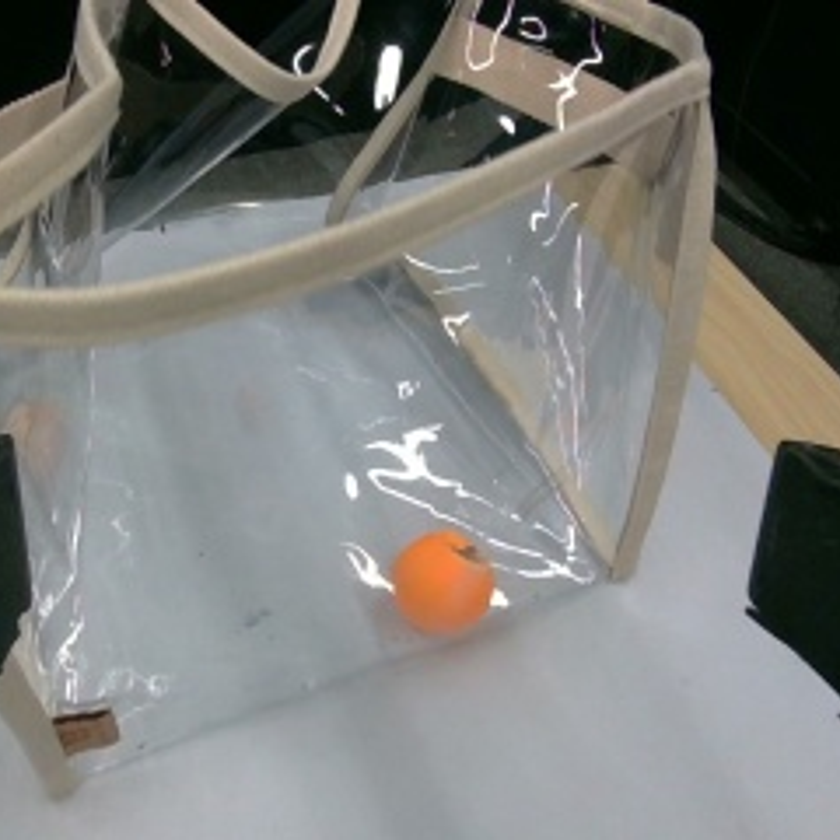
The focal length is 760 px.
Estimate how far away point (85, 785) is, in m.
0.270
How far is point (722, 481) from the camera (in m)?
0.364
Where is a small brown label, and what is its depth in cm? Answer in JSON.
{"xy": [92, 726], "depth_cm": 23.6}
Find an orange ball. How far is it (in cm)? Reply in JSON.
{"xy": [442, 568], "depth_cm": 29.8}
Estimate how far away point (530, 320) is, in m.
0.412
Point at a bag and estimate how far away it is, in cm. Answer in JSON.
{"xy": [355, 365], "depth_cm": 39.0}
